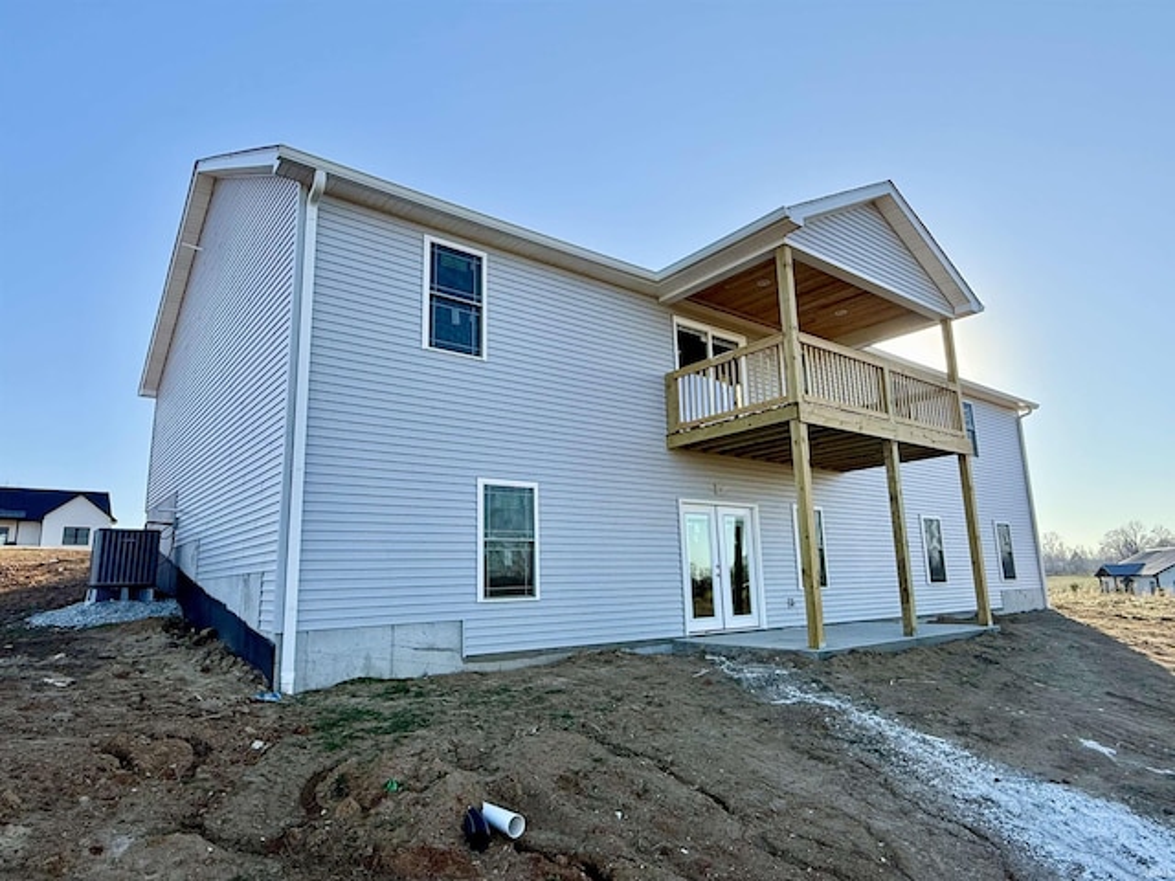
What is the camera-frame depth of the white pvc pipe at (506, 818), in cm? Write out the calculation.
Opposite edges: (480, 810), (526, 827)
Physical span across the line of sight: about 24.7 cm
Span in the image = sqrt((526 - 480)^2 + (827 - 810)^2) = 49 px
Focal length: about 660 px
Depth = focal length * physical span / span in the image = 660 * 24.7 / 49 = 332.7 cm
